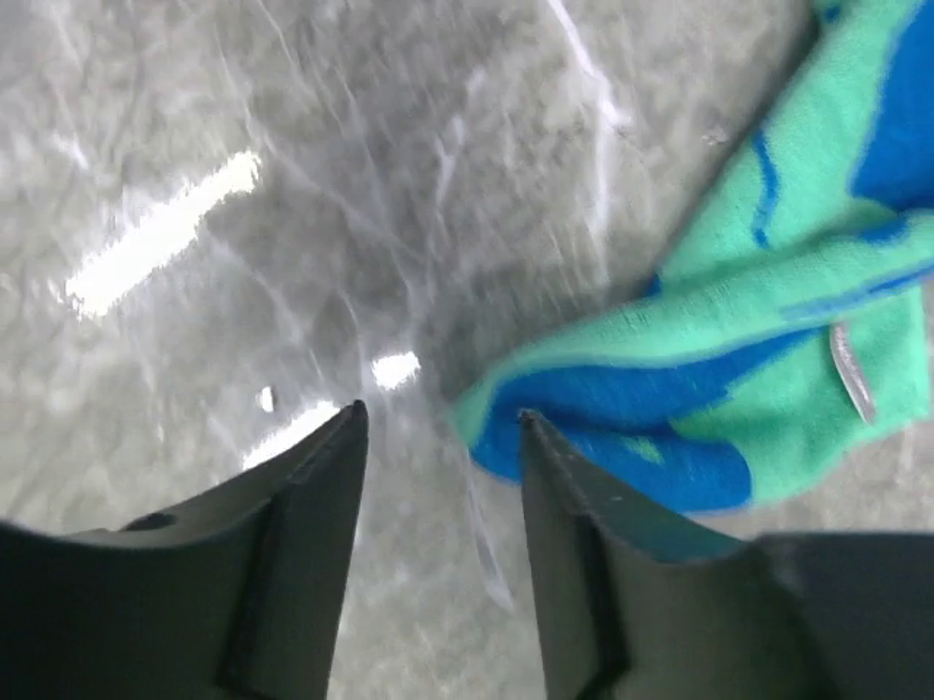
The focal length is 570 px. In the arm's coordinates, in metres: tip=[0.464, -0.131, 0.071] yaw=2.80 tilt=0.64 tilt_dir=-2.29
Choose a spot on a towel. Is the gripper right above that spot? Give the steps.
Towel: at (708, 393)
Going straight down, the gripper lands at: (410, 363)
Gap right in the picture ≈ 0.112 m
Gap up in the picture ≈ -0.017 m
Picture right, in the arm's axes = (cos(yaw), sin(yaw)) = (cos(2.80), sin(2.80)) = (-0.942, 0.335)
Picture up, in the arm's axes = (-sin(yaw), cos(yaw)) = (-0.335, -0.942)
Move = gap right · picture right + gap up · picture up = 0.112 · (-0.942, 0.335) + (-0.017) · (-0.335, -0.942) = (-0.100, 0.054) m
Target = tip + move = (0.464, -0.131) + (-0.100, 0.054) = (0.364, -0.077) m
Distance to move = √((-0.100)² + 0.054²) = 0.114 m
Lined up (within 0.02 m)? 0.114 ≥ 0.02, so no
